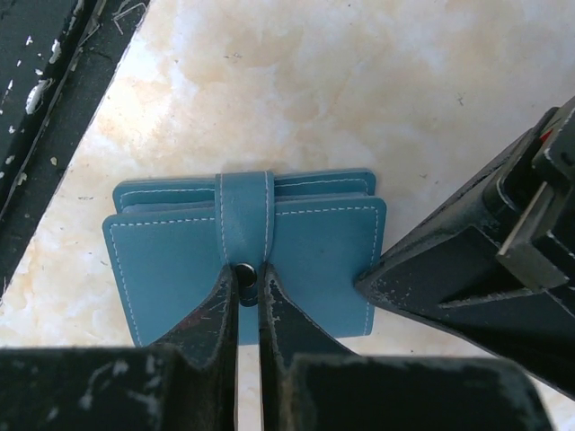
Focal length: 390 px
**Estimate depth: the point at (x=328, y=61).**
It's roughly 0.137 metres from the lens.

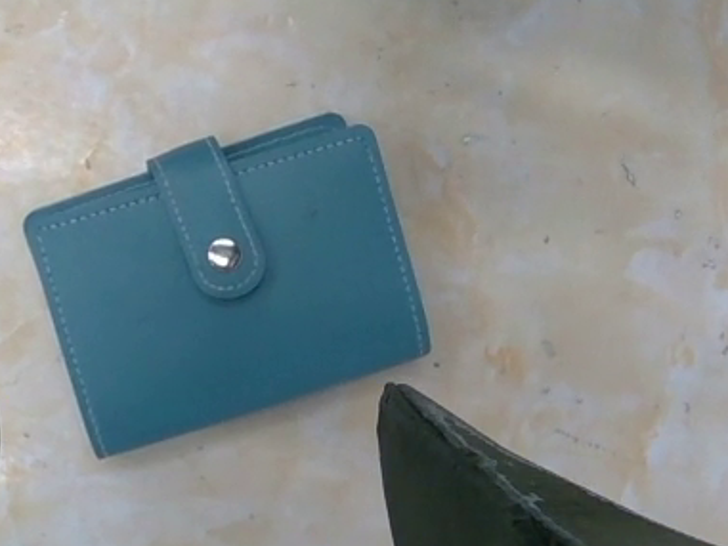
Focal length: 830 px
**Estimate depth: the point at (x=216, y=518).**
It's roughly 0.255 metres from the lens.

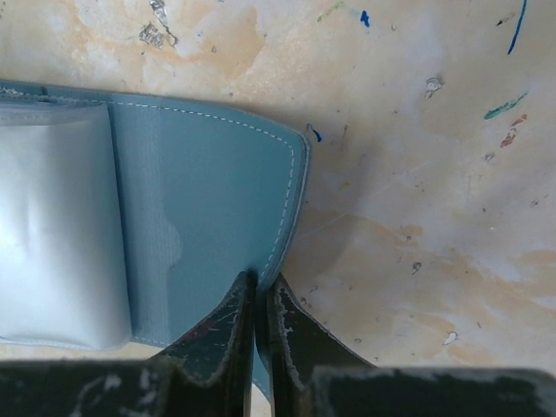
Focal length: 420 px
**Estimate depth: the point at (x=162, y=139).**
It's roughly 0.139 metres from the lens.

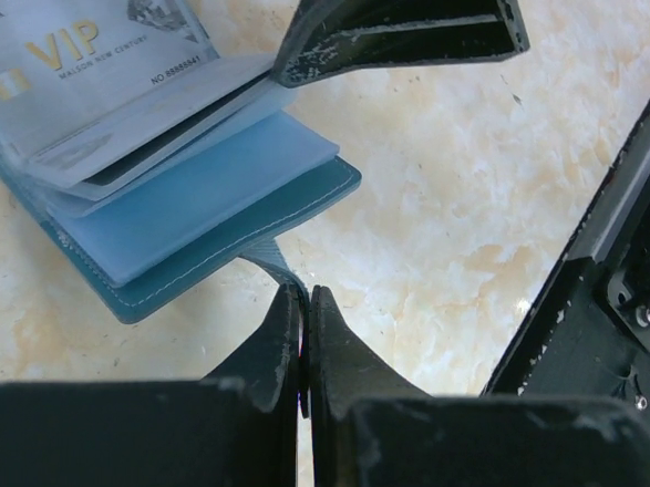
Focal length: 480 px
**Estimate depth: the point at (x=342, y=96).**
It's roughly 0.242 metres from the lens.

